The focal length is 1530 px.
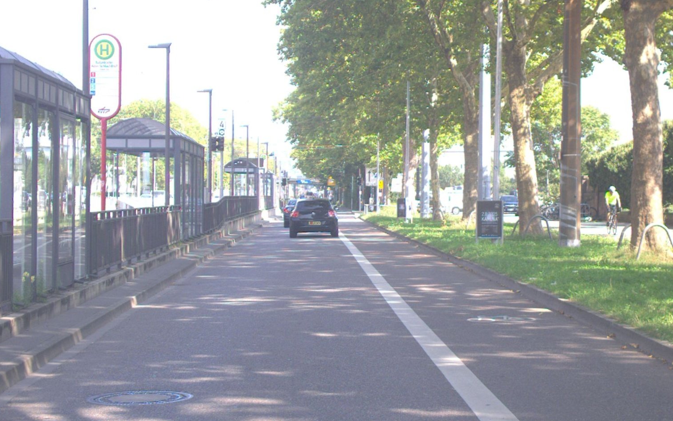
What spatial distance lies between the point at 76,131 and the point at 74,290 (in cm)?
194

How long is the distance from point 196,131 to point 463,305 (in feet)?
68.5

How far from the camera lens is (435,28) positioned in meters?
58.4

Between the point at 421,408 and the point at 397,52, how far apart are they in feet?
150

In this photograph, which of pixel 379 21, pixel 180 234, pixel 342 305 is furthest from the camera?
pixel 379 21

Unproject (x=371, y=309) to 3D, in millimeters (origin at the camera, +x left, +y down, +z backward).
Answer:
(-455, 1262, -19633)

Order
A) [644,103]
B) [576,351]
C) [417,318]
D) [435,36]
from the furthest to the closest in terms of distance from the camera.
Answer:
[435,36] → [644,103] → [417,318] → [576,351]

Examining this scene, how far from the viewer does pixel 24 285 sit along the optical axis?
15501 mm

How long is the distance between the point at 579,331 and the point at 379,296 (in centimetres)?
630

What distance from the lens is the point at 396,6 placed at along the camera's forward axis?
48.0 meters

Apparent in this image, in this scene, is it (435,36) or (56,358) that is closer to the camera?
(56,358)

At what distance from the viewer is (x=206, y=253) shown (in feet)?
117

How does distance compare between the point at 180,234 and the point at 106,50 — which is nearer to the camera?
the point at 106,50

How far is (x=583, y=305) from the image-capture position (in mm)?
18346

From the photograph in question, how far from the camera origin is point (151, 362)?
14083 millimetres

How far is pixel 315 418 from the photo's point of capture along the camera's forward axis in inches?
408

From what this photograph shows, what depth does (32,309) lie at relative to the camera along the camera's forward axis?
52.1 feet

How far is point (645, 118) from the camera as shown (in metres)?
29.4

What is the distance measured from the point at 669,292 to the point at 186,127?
20293 mm

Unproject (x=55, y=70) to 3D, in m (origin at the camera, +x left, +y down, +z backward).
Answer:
(3.47, -1.72, -18.91)

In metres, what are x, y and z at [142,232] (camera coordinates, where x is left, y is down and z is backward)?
(3.28, 0.37, -25.86)

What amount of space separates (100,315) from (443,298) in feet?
18.6
